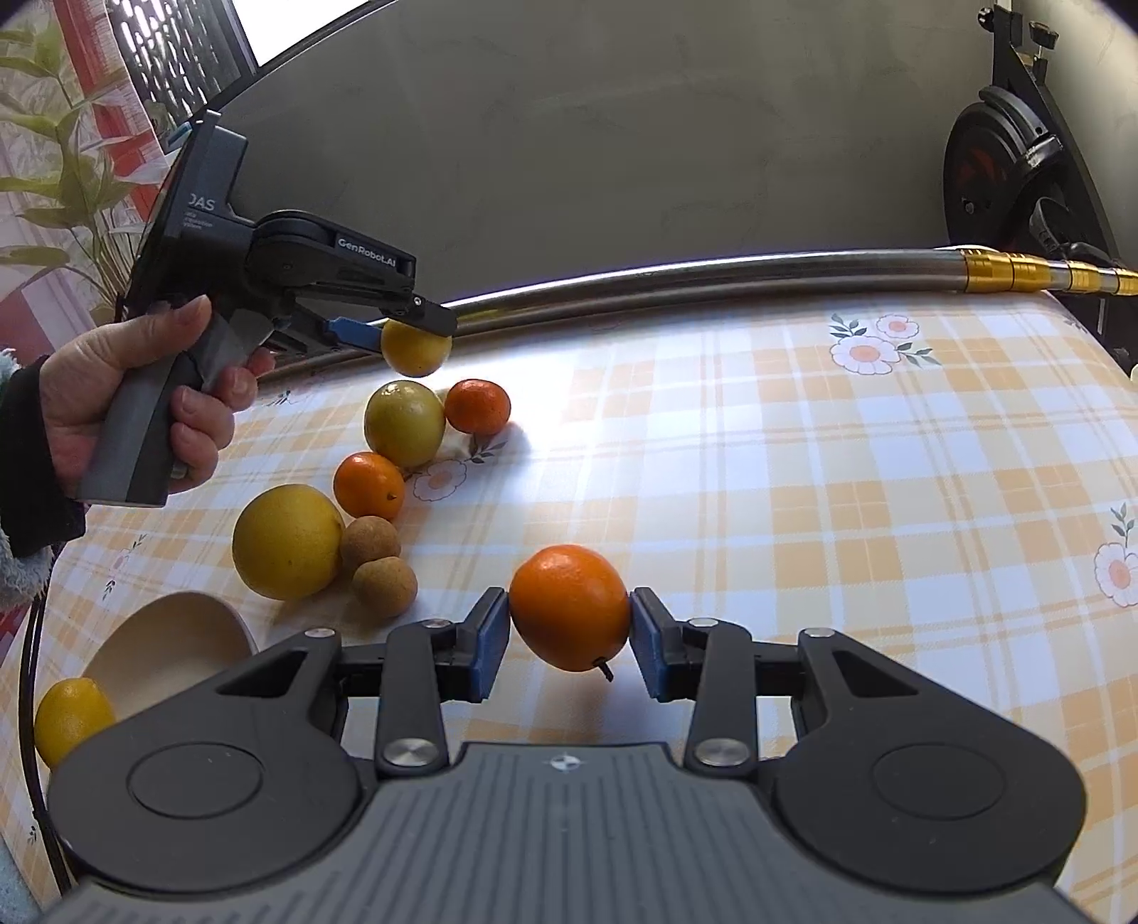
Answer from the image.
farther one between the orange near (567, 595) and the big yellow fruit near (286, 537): the big yellow fruit
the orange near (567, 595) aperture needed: 1.3 inches
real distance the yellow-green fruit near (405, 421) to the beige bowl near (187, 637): 6.9 inches
